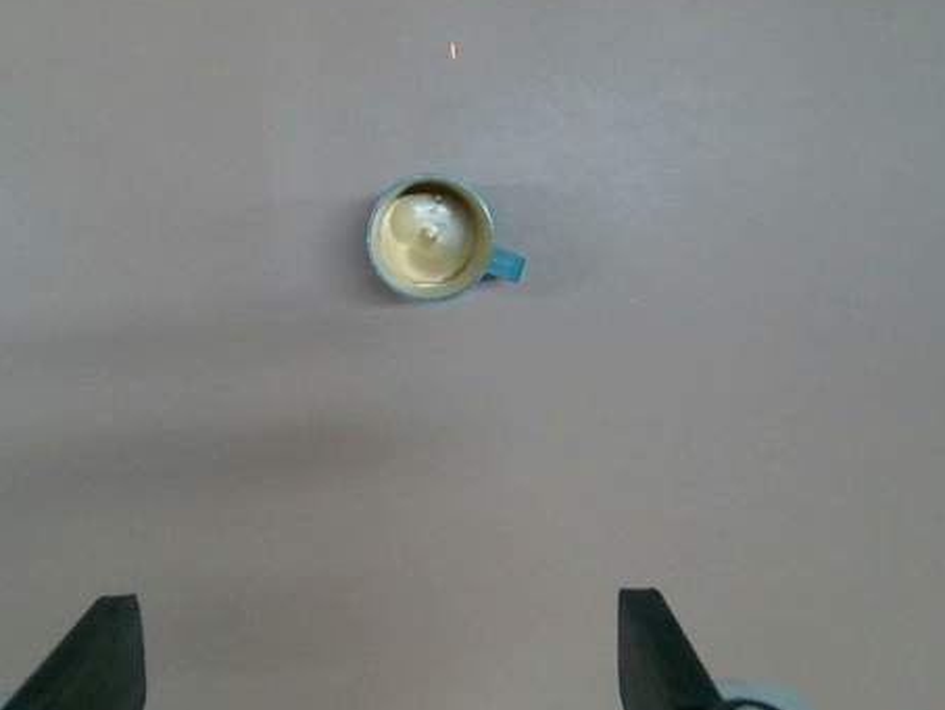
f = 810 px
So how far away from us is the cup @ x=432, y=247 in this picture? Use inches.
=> 23.9 inches
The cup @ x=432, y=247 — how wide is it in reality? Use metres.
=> 0.091 metres
